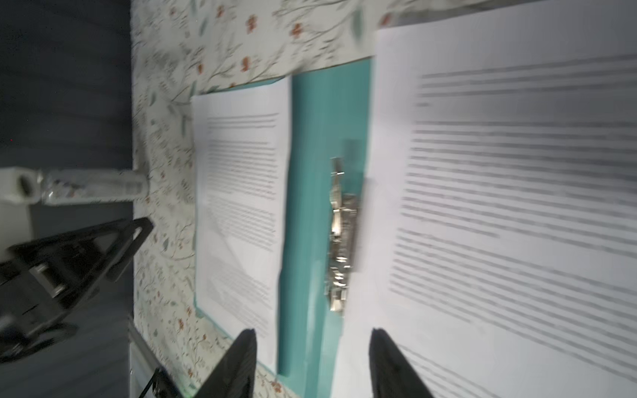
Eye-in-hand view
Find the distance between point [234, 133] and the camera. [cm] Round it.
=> 31 cm
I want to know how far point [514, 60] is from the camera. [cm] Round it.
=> 14 cm
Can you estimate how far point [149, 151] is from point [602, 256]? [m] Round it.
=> 0.60 m
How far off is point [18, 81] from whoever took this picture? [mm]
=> 430 mm
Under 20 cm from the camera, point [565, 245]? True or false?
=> True
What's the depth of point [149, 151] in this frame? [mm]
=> 482 mm
